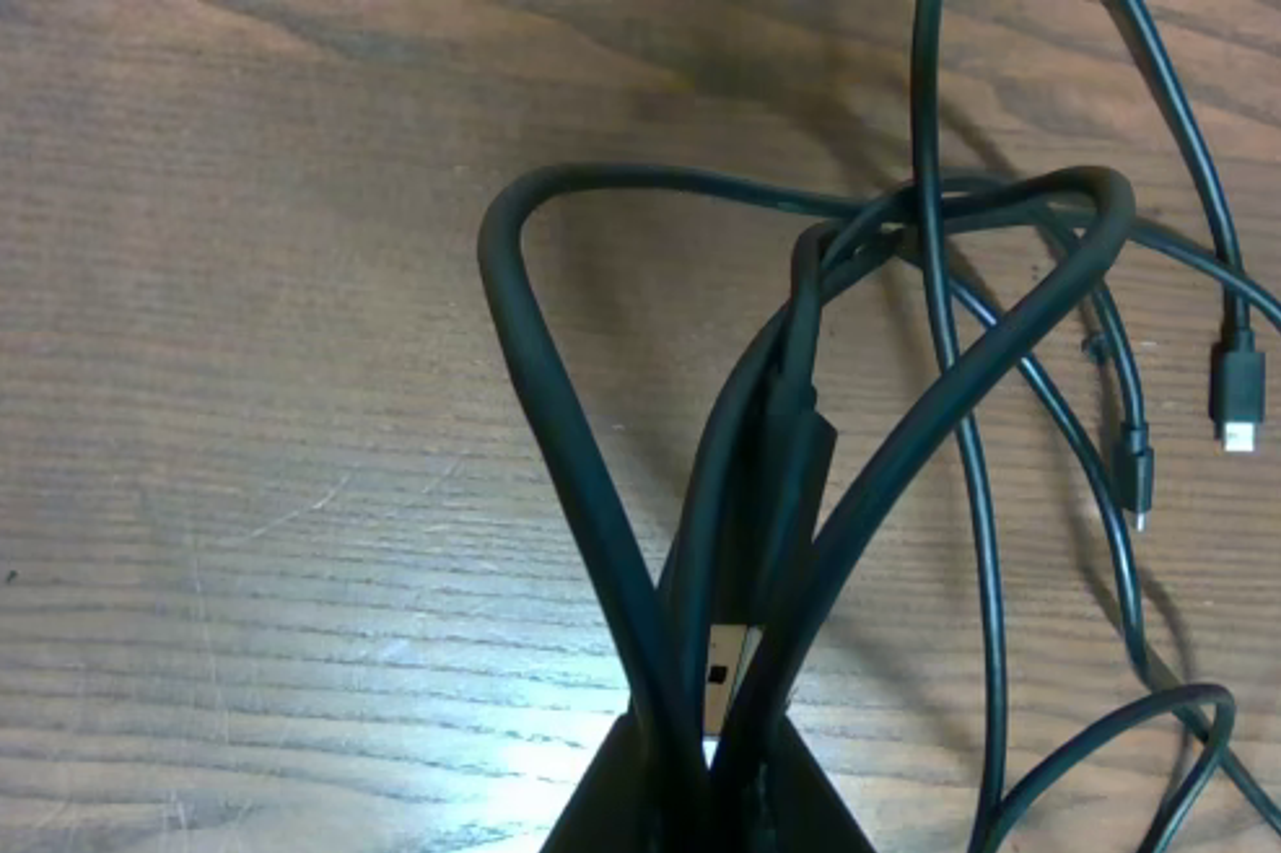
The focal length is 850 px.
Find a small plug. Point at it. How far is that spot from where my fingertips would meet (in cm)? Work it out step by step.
Where the fingertips would meet: pixel (694, 764), depth ≈ 9.5 cm
Small plug: pixel (1240, 361), depth ≈ 22.5 cm
Ahead = object depth - fingertip depth = 22.5 - 9.5 = 13.0 cm
Right of the fingertips ≈ 14.6 cm
Down from the fingertips ≈ -6.2 cm
Total distance = sqrt(ahead^2 + right^2 + down^2) = sqrt(13.0^2 + 14.6^2 + (-6.2)^2) = 20.5 cm
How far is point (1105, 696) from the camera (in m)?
0.234
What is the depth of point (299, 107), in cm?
19.4
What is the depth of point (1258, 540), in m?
0.236
